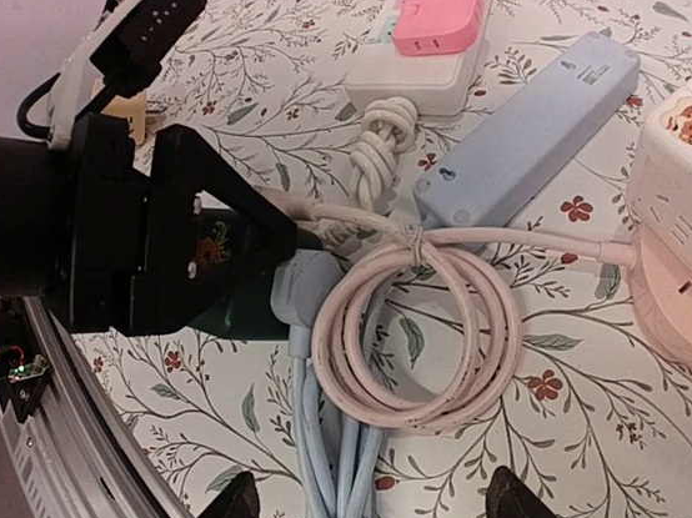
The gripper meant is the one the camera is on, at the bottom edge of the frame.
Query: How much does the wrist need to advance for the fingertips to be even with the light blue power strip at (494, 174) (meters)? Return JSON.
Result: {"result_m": 0.143}
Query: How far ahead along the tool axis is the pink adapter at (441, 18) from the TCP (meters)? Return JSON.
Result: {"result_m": 0.216}
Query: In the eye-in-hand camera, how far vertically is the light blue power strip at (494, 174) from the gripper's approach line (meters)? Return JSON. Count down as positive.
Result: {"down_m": -0.047}
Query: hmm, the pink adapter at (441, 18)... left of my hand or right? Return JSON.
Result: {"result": "right"}
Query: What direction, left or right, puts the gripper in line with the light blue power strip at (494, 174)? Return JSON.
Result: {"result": "right"}
